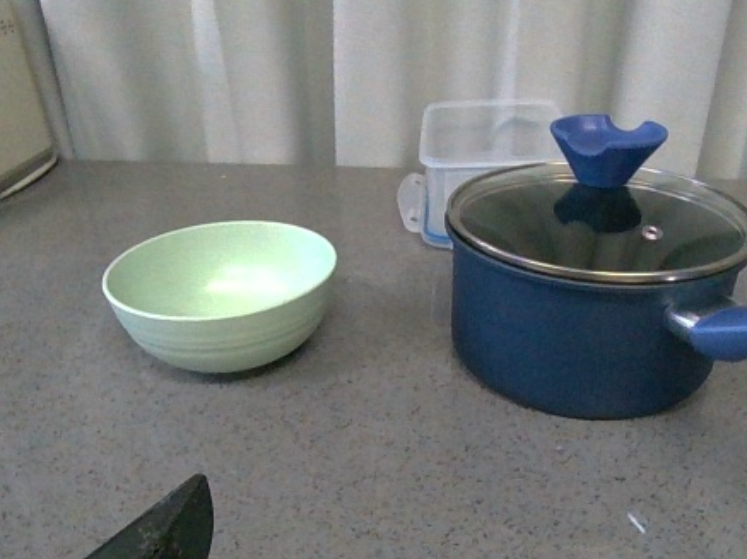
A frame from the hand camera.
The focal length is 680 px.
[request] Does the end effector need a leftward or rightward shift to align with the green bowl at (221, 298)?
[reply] left
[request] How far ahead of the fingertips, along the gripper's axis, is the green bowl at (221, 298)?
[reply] 0.329 m
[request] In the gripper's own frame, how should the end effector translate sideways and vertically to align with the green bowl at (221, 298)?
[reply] left: 0.144 m / down: 0.132 m
